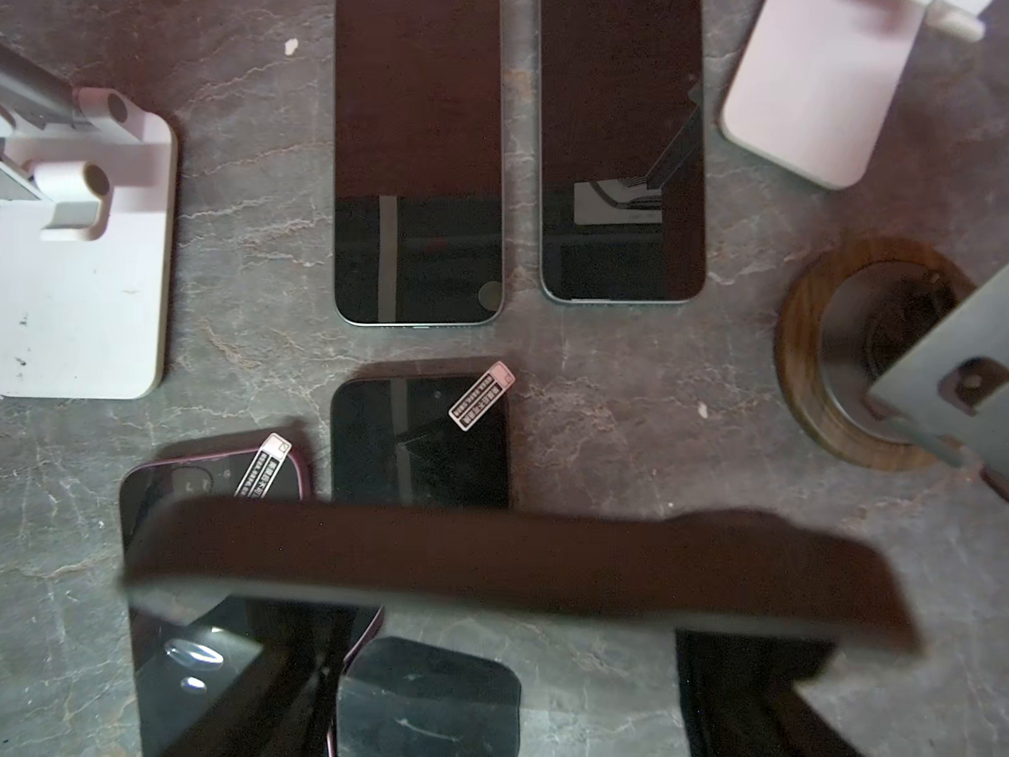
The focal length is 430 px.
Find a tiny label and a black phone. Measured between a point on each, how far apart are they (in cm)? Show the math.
Tiny label: at (492, 385), depth ≈ 17.0 cm
Black phone: at (404, 455), depth ≈ 17.0 cm
Difference in the image plane ≈ 4.4 cm
Depth difference = 17.0 − 17.0 = 0.0 cm
Distance = √(difference in the image plane² + depth difference²) = √(4.4² + 0.0²) = 4.4 cm
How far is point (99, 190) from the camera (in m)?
0.140
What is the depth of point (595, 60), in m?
0.181
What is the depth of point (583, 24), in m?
0.181
